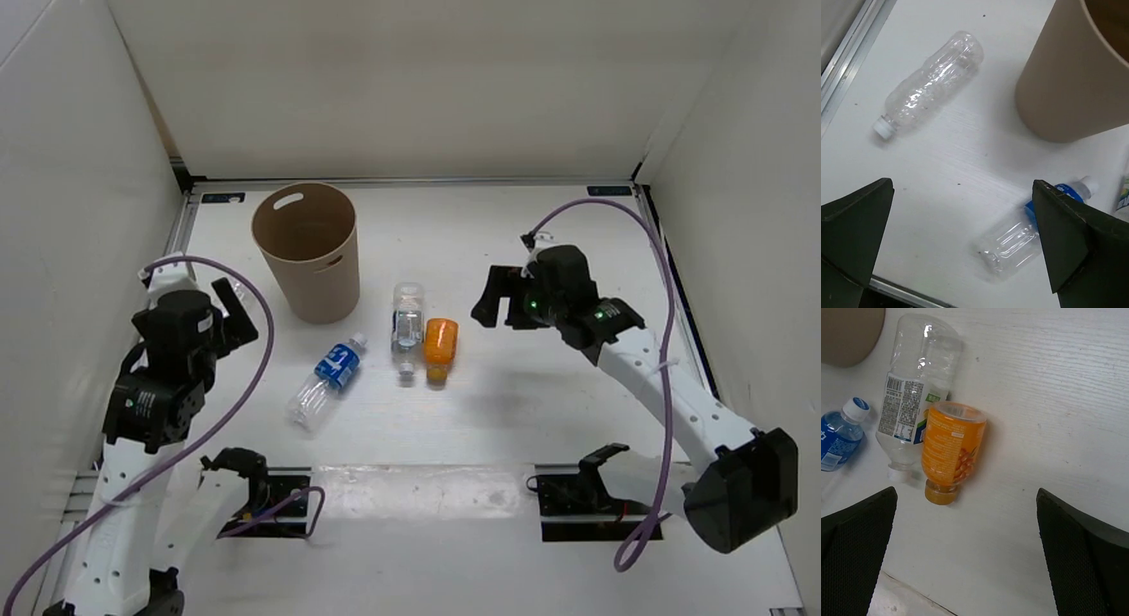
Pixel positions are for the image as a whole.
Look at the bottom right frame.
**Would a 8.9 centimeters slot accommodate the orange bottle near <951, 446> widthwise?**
yes

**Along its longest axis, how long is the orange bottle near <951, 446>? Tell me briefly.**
About 12.2 centimeters.

